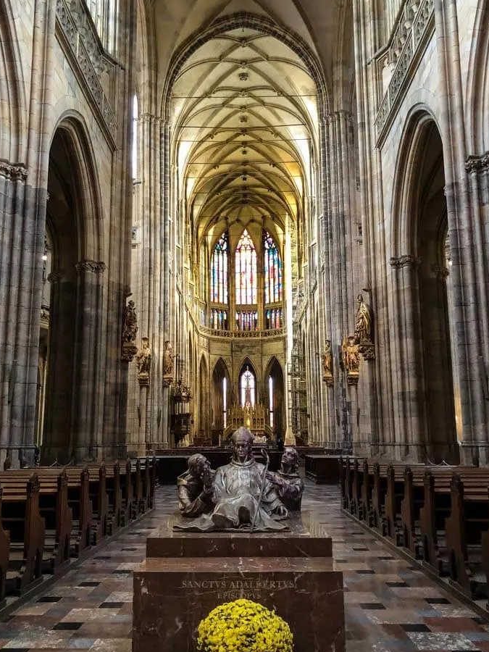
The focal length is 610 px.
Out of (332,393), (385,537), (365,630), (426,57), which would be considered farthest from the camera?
(332,393)

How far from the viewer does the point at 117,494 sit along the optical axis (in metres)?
10.0

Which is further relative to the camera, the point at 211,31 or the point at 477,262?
the point at 211,31

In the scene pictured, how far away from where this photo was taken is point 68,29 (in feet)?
44.7

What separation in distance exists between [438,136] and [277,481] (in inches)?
487

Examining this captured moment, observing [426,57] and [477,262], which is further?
[426,57]

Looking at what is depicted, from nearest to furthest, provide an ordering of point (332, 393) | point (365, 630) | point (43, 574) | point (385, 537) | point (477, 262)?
1. point (365, 630)
2. point (43, 574)
3. point (385, 537)
4. point (477, 262)
5. point (332, 393)

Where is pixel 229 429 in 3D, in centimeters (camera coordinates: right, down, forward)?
(-116, 783, 4628)

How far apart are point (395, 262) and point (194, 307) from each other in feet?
113

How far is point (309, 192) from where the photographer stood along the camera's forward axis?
127 ft

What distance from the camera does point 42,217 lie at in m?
11.1

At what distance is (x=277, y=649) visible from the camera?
3.09 meters

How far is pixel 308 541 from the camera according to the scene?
449 cm

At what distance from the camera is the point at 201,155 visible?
4153 cm

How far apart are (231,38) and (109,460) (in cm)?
2360

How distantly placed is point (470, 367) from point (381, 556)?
403 centimetres

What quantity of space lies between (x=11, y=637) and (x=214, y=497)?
1840 mm

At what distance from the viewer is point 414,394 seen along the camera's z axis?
14974mm

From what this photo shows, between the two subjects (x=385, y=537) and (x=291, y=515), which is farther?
(x=385, y=537)

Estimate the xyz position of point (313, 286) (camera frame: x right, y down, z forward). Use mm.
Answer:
(4126, -2367, 36680)

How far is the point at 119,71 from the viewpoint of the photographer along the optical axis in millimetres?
18664

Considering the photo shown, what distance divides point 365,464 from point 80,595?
6.15 m

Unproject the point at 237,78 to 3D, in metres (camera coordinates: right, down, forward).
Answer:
(-0.41, -14.04, 34.69)
